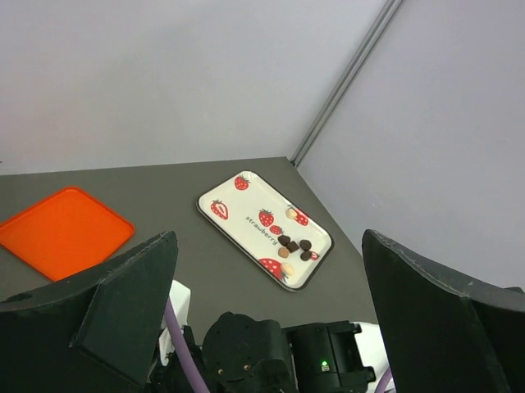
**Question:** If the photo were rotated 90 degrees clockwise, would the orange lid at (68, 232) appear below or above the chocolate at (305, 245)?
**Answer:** Above

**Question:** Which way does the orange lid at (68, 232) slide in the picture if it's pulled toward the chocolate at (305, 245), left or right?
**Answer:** Right

